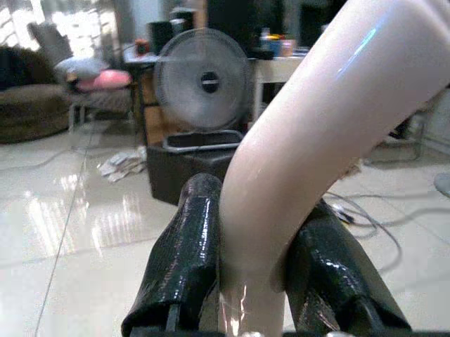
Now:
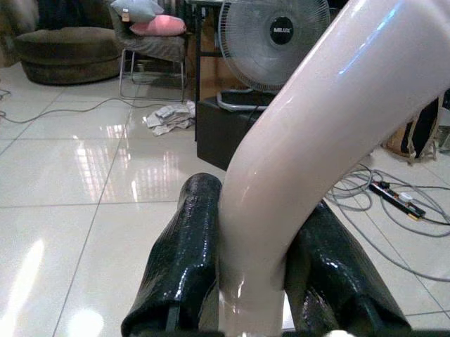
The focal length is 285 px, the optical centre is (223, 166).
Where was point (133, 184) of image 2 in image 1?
[94, 231]
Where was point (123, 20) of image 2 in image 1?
[69, 79]
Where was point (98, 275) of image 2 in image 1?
[62, 325]
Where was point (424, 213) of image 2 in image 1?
[353, 218]
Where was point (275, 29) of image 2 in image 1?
[204, 81]
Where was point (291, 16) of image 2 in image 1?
[217, 70]
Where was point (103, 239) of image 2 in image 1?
[64, 289]
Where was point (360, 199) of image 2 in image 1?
hidden
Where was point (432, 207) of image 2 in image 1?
[359, 213]
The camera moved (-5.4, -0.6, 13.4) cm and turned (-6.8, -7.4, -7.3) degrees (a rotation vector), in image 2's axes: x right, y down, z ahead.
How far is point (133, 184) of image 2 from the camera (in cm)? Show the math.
In image 1: (94, 231)
Lens distortion: small
Corrected for the turn = (94, 231) rotated by (6.8, 7.4, 7.3) degrees = (133, 181)
Disparity in y = 181 − 184 = -3 px, too small to triangulate
Estimated depth ≈ 116.8 cm
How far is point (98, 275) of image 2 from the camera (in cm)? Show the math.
In image 1: (62, 325)
Lens distortion: small
Corrected for the turn = (62, 325) rotated by (6.8, 7.4, 7.3) degrees = (100, 258)
Disparity in y = 258 − 275 = -17 px
Pixels from centre = 258 − 166 = 92 px
Depth = (focal length × move down − pixels from centre × move ahead) / disparity = (285 × (-0.6) − 92 × 13.4) / (-17) = (-171 − 1232.8) / (-17) = -1403.8 / (-17) = 82.6 cm
